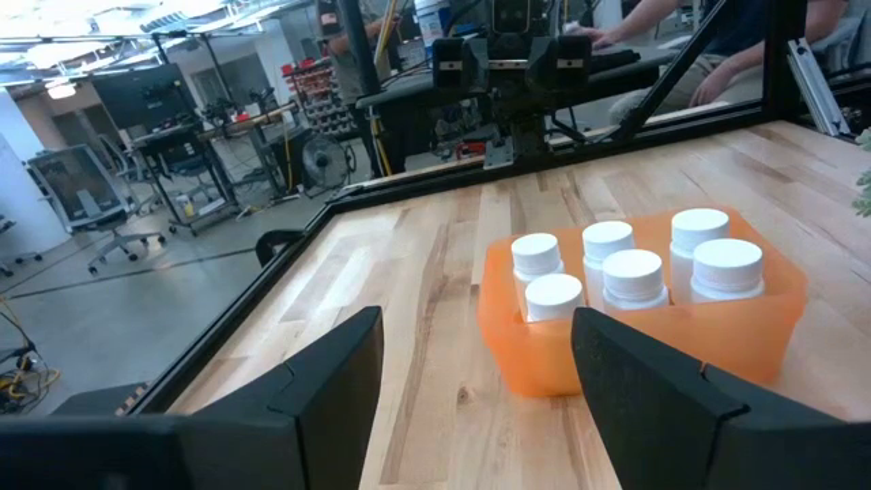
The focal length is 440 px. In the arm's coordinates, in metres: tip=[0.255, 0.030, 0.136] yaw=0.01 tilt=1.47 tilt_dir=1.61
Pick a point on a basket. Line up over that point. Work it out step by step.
Basket: pixel (742, 334)
Where the gripper would land: below the image
Gap right in the image ~ 0.130 m
Gap up in the image ~ 0.105 m
Image right, in the arm's axes = (cos(yaw), sin(yaw)) = (cos(0.01), sin(0.01)) = (1.000, 0.010)
Image up, in the arm's axes = (-sin(yaw), cos(yaw)) = (-0.010, 1.000)
Move = gap right * image right + gap up * image up = 0.130 * (1.000, 0.010) + 0.105 * (-0.010, 1.000) = (0.129, 0.106) m
Target = tip + move = (0.255, 0.030) + (0.129, 0.106) = (0.384, 0.136) m
Length of the move = sqrt(0.129**2 + 0.106**2) = 0.167 m
Lined up to begin with (within 0.02 m)? 0.167 >= 0.02, so no
